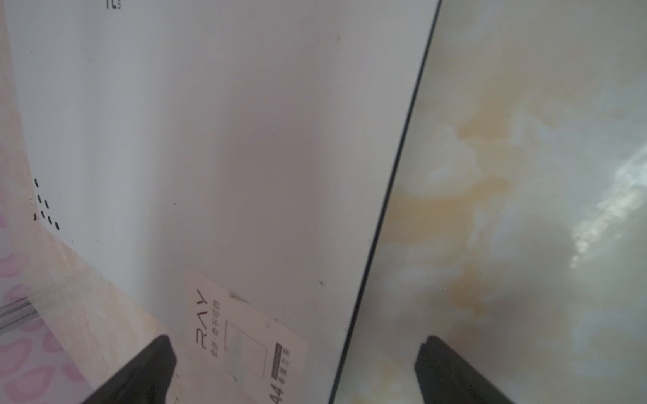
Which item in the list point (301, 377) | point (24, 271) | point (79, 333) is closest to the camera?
point (301, 377)

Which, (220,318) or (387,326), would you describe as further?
(220,318)

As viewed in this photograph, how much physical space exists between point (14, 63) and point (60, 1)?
11.9 centimetres

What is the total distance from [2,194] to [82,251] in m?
0.272

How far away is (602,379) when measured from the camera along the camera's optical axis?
0.292 ft

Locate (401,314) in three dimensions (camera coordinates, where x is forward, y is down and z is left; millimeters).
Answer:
(112, 44, -31)

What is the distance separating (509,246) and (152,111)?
173 millimetres

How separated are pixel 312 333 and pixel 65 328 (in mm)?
477

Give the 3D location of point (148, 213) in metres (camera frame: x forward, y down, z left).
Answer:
(0.165, 0.008, 0.120)

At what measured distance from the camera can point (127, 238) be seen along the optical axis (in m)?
0.187

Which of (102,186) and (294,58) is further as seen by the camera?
(102,186)

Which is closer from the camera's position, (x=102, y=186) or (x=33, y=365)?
(x=102, y=186)

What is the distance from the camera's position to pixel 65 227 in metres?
0.237

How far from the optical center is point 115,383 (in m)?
0.064

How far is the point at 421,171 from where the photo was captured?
9.3 centimetres

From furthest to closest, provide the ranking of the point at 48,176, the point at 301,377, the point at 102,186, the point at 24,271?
the point at 24,271
the point at 48,176
the point at 102,186
the point at 301,377

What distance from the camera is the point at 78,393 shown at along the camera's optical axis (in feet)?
1.409

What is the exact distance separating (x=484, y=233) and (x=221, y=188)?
4.45 inches

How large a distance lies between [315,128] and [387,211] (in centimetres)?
4.1

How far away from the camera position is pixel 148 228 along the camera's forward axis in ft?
0.558

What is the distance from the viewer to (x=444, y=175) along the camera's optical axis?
91mm

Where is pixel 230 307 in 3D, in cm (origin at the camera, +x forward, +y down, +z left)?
(15.2, 6.0, 5.7)

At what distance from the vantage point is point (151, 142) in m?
0.145
